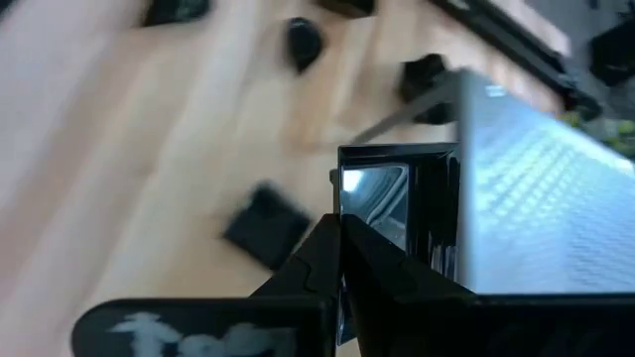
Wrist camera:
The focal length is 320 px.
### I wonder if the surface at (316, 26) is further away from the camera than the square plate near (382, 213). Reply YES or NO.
YES

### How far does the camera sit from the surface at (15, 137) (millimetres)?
226

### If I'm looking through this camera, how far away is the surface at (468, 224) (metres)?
0.187

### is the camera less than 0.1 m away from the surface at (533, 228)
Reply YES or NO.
NO

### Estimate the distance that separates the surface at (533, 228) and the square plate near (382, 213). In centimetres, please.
14.6

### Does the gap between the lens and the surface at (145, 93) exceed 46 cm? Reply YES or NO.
NO

